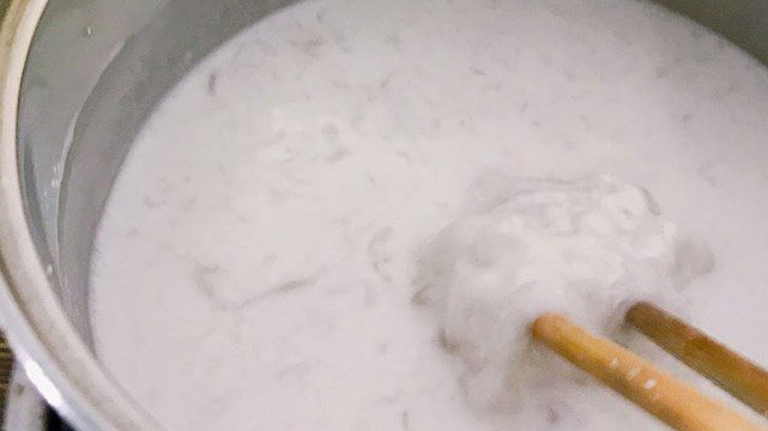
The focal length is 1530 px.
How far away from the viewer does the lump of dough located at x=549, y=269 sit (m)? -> Its depth is about 0.342 m.
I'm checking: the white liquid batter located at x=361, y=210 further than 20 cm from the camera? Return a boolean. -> true
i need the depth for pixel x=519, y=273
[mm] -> 341 mm from the camera.
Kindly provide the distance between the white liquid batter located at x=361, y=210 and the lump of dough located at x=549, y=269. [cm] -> Roughly 5.8 cm in a straight line.
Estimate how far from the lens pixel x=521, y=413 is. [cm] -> 34.2 cm.
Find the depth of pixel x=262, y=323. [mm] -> 356 mm, roughly.
